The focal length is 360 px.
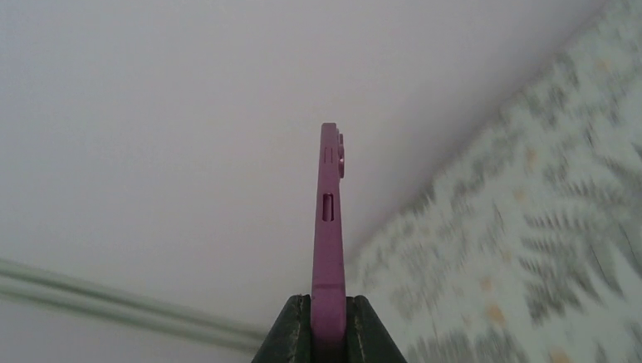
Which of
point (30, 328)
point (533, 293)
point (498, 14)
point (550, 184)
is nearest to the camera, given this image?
point (533, 293)

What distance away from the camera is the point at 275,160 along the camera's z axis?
0.387 m

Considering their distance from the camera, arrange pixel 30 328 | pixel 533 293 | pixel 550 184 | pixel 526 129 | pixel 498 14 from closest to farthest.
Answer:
pixel 533 293
pixel 550 184
pixel 498 14
pixel 526 129
pixel 30 328

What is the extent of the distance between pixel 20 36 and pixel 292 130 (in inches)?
9.18

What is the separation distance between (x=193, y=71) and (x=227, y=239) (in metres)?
0.212

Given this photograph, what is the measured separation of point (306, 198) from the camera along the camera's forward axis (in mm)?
426

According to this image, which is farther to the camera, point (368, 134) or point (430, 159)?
point (430, 159)

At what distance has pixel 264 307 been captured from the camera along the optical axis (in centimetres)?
53.9

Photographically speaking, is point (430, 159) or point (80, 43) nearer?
point (80, 43)

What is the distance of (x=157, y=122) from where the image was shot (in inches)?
13.34

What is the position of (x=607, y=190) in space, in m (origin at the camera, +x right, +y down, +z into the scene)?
(0.223, 0.007, 0.277)

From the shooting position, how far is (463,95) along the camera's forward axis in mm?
382

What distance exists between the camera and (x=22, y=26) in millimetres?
274

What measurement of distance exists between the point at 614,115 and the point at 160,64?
38.5 centimetres

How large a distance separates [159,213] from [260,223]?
0.114 metres

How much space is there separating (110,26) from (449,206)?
0.362 metres

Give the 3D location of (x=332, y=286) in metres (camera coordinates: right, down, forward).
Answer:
(0.003, 0.025, 0.085)

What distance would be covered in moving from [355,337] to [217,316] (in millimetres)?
521

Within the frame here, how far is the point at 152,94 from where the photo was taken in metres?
0.322

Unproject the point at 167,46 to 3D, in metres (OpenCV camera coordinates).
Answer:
(-0.129, -0.113, 0.300)

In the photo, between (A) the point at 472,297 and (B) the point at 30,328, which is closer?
(A) the point at 472,297

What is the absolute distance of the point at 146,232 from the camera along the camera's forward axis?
41.7cm

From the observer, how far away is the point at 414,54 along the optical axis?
1.129 feet
